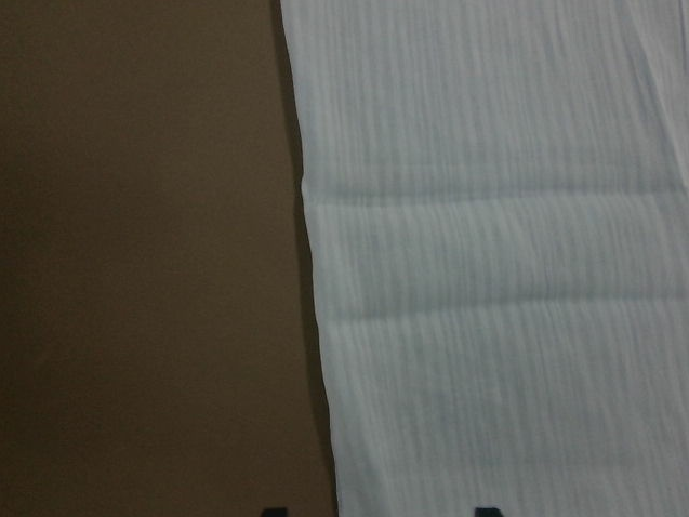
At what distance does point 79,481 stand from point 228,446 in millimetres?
50

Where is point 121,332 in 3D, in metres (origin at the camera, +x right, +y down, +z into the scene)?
(-0.079, 0.026, 0.178)

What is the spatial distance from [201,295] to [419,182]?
9.2cm

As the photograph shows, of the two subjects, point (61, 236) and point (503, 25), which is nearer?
point (61, 236)

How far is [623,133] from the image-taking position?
202 mm

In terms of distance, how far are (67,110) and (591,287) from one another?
21.0 centimetres

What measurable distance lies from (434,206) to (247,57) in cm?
9.5

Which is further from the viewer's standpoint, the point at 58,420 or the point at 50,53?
the point at 50,53

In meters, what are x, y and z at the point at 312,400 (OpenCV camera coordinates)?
(-0.011, 0.050, 0.177)

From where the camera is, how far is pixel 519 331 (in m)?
0.185

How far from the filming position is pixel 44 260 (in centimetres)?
18.1

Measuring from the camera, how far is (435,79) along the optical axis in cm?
20.2

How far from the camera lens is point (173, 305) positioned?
181mm

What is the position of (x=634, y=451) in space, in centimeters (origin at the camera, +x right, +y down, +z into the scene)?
(10.4, 6.9, 17.9)

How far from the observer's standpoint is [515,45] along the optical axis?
20.6cm

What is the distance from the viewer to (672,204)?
19.7cm

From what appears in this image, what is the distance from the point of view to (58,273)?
0.591 ft

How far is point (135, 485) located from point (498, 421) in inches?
4.98

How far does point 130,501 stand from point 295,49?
17.6cm

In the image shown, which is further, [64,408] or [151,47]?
[151,47]

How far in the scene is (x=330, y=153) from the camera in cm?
19.3
